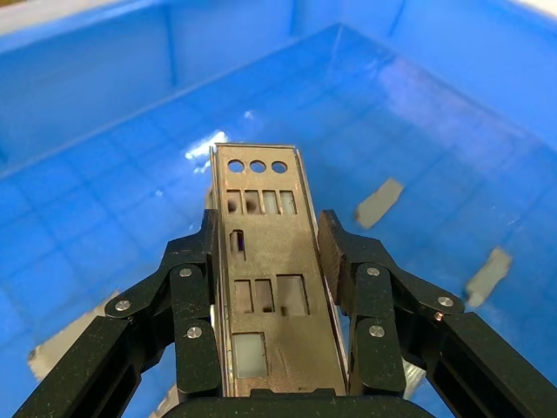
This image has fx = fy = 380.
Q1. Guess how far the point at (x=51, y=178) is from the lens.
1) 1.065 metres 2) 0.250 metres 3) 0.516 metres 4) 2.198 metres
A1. 2

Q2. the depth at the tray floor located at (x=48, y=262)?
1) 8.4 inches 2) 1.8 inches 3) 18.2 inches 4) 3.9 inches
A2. 1

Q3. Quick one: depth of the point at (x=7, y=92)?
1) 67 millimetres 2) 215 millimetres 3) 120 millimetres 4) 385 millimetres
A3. 2

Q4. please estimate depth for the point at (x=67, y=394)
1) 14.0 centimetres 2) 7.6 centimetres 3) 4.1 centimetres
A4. 2

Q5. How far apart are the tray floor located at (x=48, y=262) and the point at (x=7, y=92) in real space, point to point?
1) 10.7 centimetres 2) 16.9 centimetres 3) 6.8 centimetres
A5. 1

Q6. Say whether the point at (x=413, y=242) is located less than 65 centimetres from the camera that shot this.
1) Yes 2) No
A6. 1

